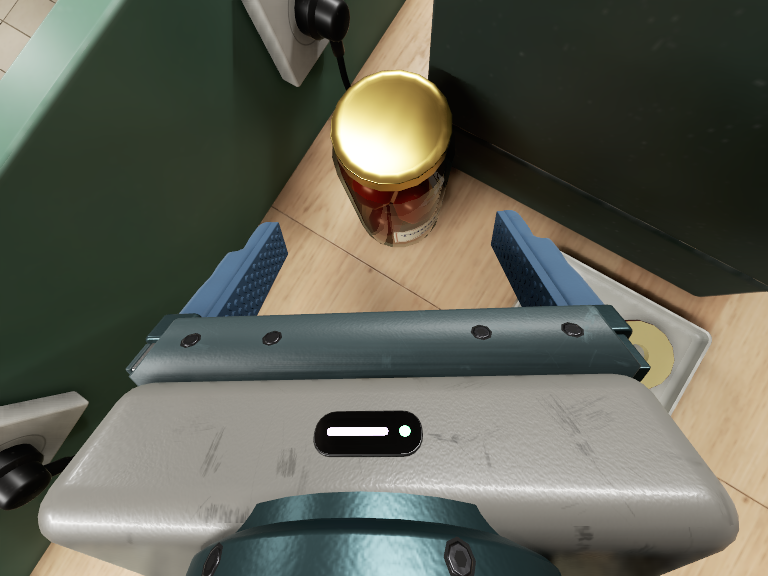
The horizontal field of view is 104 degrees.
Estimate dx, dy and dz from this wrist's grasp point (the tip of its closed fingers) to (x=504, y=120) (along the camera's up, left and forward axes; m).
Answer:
(0.108, -0.097, 0.087)

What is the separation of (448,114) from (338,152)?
0.078 metres

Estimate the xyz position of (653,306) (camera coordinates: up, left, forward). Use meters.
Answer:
(-0.019, -0.281, 0.316)

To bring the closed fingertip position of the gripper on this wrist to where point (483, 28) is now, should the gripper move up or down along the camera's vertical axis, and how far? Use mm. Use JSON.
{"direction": "up", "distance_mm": 134}

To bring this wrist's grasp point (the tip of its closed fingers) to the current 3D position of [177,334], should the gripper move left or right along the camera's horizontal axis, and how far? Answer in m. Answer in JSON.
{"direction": "left", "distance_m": 0.054}

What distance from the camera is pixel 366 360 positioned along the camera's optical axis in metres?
0.067

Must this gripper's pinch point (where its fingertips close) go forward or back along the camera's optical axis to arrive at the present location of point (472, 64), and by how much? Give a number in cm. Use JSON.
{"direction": "forward", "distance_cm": 5.7}

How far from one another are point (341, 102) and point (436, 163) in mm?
79

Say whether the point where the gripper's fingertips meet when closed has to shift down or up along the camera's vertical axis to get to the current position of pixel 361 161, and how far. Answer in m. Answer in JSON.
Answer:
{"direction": "up", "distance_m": 0.056}

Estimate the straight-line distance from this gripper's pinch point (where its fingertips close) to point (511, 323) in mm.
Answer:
100

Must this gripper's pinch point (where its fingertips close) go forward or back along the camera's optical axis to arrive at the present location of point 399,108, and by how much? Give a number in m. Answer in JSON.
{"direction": "forward", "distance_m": 0.044}

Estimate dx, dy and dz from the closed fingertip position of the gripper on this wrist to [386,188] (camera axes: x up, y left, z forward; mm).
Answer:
(39, 0, 46)

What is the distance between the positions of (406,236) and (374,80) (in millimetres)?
137

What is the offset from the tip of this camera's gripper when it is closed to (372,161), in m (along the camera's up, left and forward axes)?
(0.056, 0.009, 0.042)

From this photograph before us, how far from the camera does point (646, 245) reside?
0.947ft

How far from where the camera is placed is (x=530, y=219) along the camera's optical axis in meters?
0.348

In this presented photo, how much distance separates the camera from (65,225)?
195 mm

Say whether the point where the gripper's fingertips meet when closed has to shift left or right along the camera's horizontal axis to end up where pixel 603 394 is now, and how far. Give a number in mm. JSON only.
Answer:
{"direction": "right", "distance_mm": 39}

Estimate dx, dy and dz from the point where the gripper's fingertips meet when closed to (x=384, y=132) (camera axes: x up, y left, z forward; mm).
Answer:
(76, 1, 44)

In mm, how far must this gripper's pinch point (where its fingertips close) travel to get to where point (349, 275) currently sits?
203
